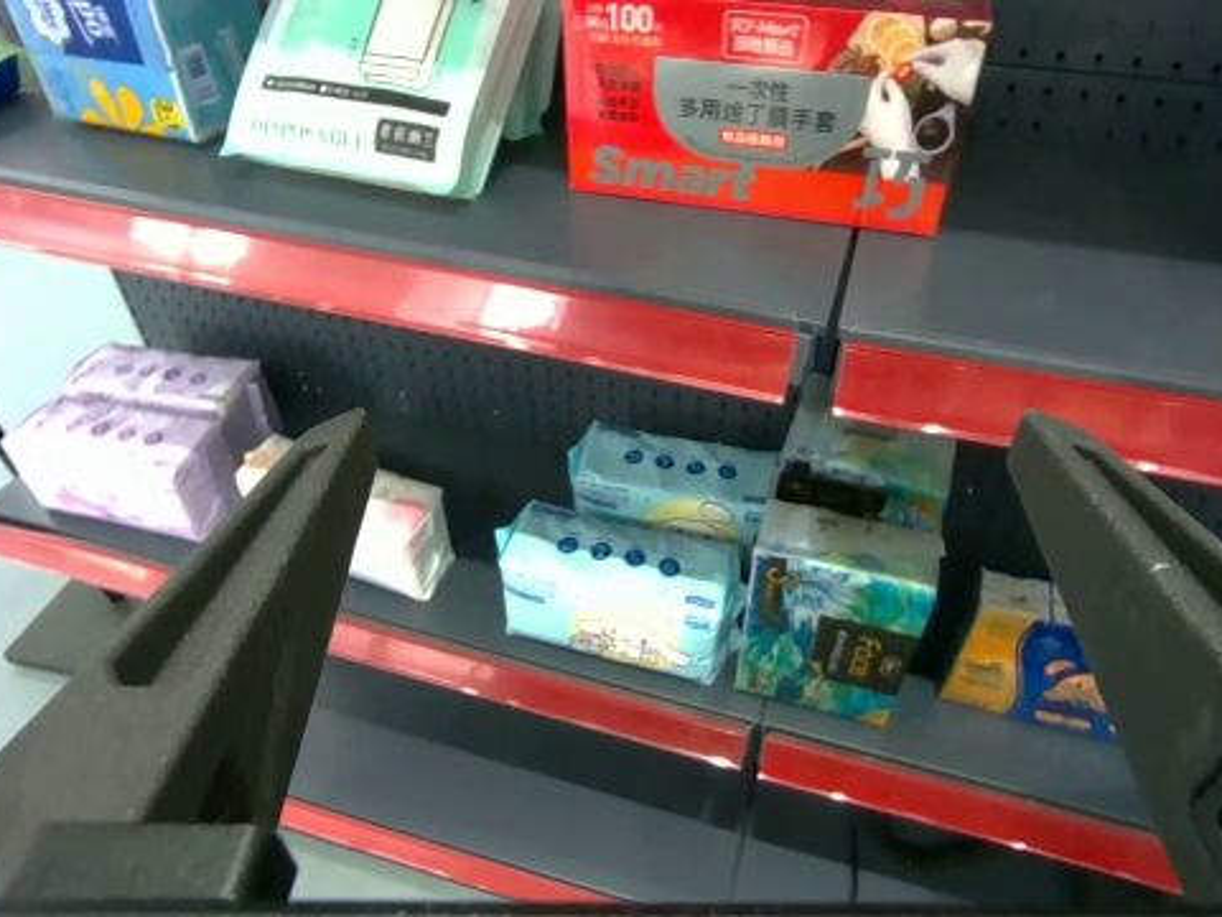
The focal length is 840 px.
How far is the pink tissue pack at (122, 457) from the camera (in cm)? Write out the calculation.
True size ≈ 11.1 cm
Endpoints: (113, 519), (130, 406)
Size in the image = √((130 - 113)² + (519 - 406)²) = 114 px
Distance = focal length · true size / size in the image = 840 · 11.1 / 114 = 81.8 cm
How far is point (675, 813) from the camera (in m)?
1.007
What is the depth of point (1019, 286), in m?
0.473
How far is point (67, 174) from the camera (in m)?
0.532
